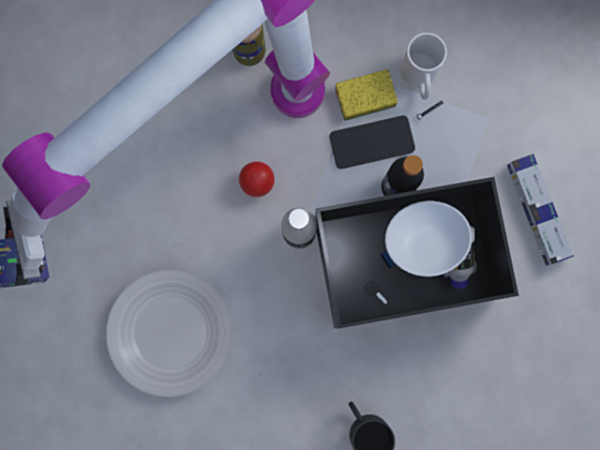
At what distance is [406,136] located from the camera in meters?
1.610

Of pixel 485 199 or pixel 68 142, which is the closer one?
pixel 68 142

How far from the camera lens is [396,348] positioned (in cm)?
157.6

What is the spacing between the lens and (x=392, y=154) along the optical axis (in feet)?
5.272

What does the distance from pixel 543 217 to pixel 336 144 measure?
396 millimetres

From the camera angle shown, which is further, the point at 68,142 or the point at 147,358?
the point at 147,358

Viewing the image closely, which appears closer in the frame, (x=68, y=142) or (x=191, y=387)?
(x=68, y=142)

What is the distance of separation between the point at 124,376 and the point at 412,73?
746 millimetres

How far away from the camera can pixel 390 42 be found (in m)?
1.639

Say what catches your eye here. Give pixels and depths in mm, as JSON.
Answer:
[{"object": "phone", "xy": [372, 142], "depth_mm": 1609}]

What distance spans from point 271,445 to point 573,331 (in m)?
0.583

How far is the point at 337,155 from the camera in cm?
160.7

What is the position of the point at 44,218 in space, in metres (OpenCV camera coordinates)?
(-0.331, -0.008, 1.127)

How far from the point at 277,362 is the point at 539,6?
0.829 metres

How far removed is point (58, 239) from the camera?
1599 millimetres

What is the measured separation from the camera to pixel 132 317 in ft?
5.169

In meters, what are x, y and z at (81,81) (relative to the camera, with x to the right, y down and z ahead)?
(-0.410, -0.270, 1.631)

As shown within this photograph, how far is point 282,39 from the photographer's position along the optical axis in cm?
119.9
